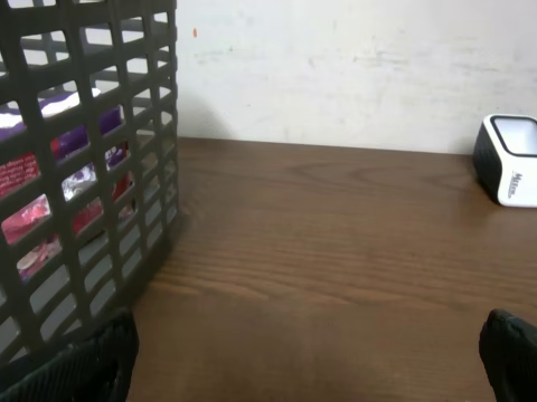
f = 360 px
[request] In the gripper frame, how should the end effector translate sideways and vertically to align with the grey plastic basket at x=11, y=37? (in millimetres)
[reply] It's 114mm left and 68mm up.
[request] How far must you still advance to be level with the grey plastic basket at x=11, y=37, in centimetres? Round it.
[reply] Something like 8cm.
